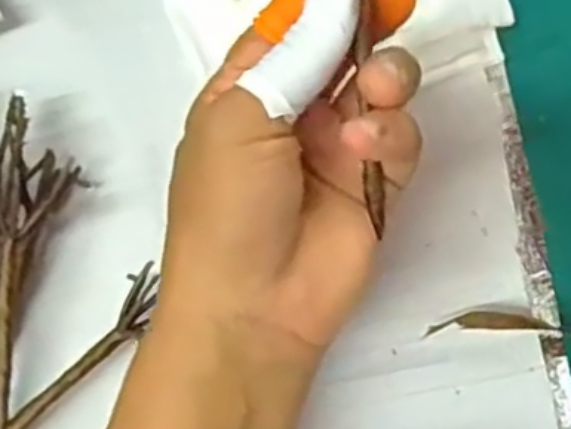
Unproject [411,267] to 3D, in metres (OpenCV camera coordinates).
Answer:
(0.050, 0.021, 0.337)

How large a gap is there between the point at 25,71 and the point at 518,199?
21.4 centimetres

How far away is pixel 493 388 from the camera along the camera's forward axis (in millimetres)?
316

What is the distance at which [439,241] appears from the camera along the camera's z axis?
0.339 meters

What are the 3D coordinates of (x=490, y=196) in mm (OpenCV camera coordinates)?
(83, -7, 340)

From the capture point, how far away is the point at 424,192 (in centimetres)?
34.5

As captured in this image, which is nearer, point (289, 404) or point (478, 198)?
point (289, 404)

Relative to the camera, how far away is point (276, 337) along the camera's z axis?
25.3 centimetres

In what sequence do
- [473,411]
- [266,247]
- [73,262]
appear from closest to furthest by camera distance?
[266,247]
[473,411]
[73,262]

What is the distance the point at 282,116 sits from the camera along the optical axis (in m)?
0.246

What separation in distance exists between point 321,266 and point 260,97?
0.179 feet

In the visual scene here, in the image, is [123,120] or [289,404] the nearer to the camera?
[289,404]

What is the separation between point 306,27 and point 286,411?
4.53 inches

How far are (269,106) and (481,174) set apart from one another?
13.1cm

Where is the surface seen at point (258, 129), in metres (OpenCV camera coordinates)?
(-0.007, -0.024, 0.244)

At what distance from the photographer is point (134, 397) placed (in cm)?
25.6

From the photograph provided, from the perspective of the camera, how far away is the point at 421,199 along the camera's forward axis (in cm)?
34.5

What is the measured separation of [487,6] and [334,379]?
171mm

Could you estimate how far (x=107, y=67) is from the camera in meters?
0.373

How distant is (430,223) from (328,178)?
7.8 cm

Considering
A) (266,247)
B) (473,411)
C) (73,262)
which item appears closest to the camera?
(266,247)

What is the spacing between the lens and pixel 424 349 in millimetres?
324
